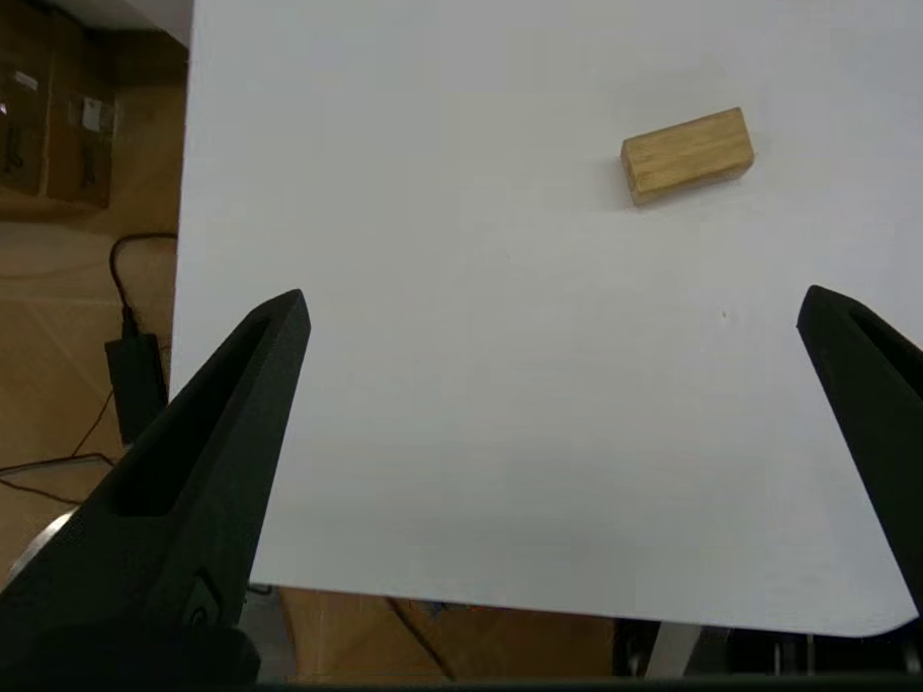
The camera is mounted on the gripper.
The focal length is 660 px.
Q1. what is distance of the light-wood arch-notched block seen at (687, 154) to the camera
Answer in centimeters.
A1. 32.6 cm

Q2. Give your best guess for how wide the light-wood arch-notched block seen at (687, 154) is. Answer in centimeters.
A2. 3.2 cm

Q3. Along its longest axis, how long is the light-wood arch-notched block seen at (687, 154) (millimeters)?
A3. 64 mm

